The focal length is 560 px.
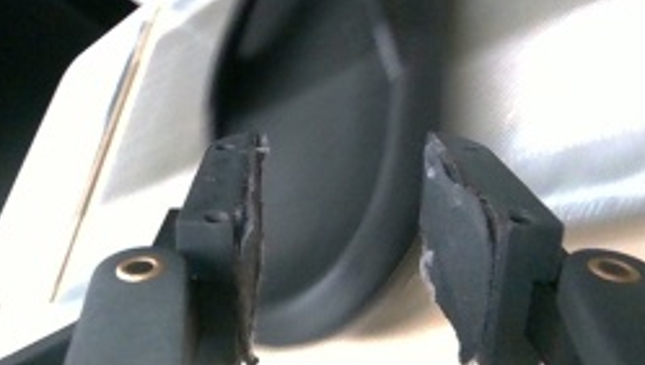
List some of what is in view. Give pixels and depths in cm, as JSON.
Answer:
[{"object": "black sandal", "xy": [340, 112], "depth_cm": 16.6}]

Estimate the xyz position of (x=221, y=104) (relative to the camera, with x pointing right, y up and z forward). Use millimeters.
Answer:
(-38, 29, 207)

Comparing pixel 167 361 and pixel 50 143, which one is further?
pixel 50 143

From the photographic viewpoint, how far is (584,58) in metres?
0.150

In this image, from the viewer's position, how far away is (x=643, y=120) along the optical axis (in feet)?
0.436

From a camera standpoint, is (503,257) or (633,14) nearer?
(503,257)

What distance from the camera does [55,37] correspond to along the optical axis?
1.342 metres

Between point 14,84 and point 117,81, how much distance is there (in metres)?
0.969

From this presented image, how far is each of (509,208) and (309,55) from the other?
0.129 metres

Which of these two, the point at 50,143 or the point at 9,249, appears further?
the point at 50,143

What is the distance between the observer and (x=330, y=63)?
18.1 centimetres

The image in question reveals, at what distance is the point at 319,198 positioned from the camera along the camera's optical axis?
0.156 metres

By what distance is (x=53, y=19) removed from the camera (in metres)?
1.374

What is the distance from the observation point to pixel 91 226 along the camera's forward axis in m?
0.335

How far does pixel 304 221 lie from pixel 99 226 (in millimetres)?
212

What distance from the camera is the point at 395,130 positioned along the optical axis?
5.75 inches

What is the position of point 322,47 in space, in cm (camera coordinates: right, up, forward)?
(0.0, 4.6, 18.9)

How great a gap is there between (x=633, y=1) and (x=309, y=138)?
9.5cm
